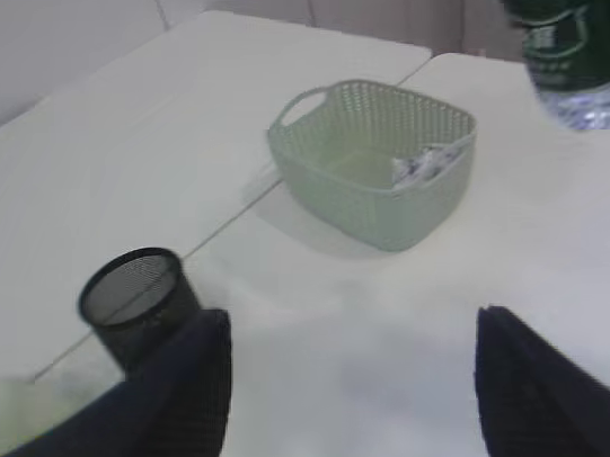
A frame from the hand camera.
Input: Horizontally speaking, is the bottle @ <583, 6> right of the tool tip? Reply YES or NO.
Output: YES.
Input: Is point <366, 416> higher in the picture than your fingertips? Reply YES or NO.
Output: NO.
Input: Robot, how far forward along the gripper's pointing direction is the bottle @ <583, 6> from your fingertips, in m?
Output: About 0.122 m along the axis.
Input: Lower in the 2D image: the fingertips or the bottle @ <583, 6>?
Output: The fingertips are lower in the 2D image.
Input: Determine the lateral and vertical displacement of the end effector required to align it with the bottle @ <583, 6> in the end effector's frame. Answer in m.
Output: Move the gripper 0.088 m right and 0.066 m up.
